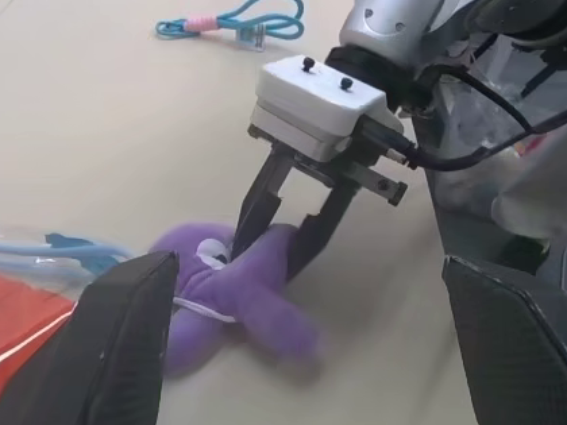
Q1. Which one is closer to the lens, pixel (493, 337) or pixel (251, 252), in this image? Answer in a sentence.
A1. Pixel (493, 337) is closer to the camera.

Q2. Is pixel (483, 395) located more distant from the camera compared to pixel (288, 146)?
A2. No.

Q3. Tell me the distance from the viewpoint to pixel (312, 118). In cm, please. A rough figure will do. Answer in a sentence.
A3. The camera is 25 cm from pixel (312, 118).

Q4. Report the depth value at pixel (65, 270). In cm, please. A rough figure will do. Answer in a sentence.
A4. The depth is 31 cm.

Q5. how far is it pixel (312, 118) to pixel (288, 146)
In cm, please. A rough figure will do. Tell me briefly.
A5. 3 cm

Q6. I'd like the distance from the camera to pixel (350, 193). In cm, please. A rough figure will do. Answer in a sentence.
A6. Pixel (350, 193) sits about 29 cm away.

